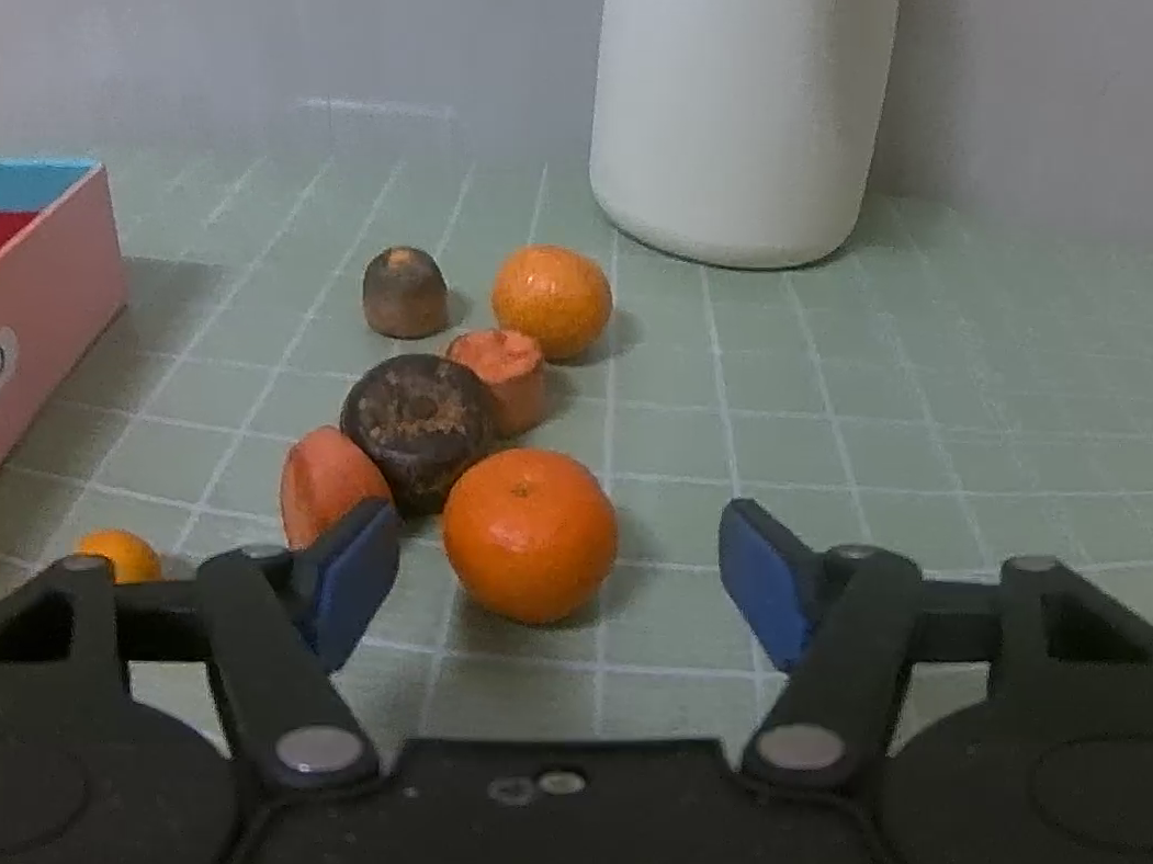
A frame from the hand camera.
Tell me the distance from the viewpoint to the orange near <530, 529>. (in millimeters) Roughly is fine.
Answer: 170 millimetres
Hey, how wide's the orange near <530, 529>, in millimeters? Roughly is fine.
Answer: 37 millimetres
